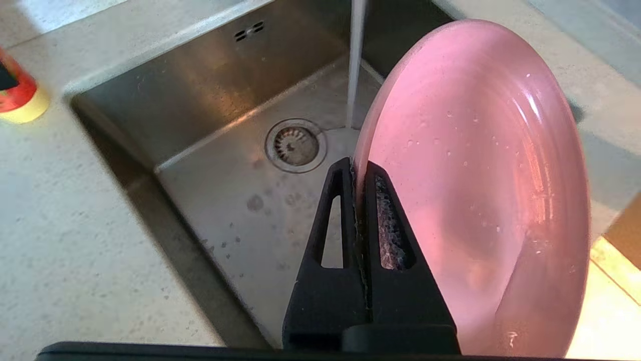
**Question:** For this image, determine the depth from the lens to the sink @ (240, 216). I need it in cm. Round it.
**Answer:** 54

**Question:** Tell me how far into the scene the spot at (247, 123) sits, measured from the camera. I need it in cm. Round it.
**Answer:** 61

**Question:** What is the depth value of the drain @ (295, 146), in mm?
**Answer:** 601

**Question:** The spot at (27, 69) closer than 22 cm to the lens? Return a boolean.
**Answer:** False

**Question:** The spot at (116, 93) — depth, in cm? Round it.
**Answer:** 41

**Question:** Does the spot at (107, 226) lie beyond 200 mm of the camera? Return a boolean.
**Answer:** True

